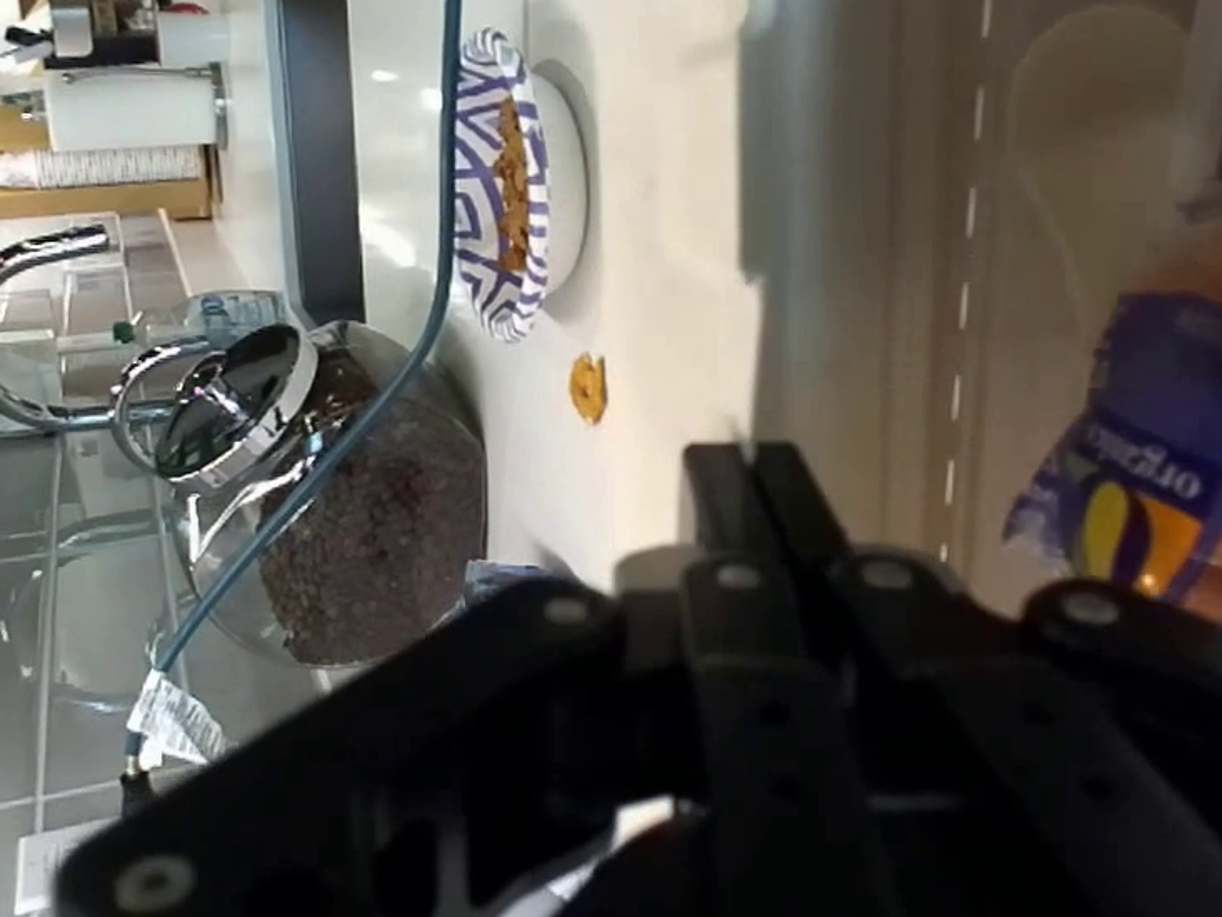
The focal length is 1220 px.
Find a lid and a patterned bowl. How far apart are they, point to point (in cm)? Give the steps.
Lid: at (242, 390), depth ≈ 78.6 cm
Patterned bowl: at (509, 307), depth ≈ 61.6 cm
Offset across the image ≈ 17.7 cm
Depth offset = 78.6 - 61.6 = 17.0 cm
Total distance = sqrt(offset across the image^2 + depth offset^2) = sqrt(17.7^2 + 17.0^2) = 24.5 cm
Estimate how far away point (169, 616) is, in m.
1.078
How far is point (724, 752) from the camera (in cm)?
9.2
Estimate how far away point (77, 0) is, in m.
3.858
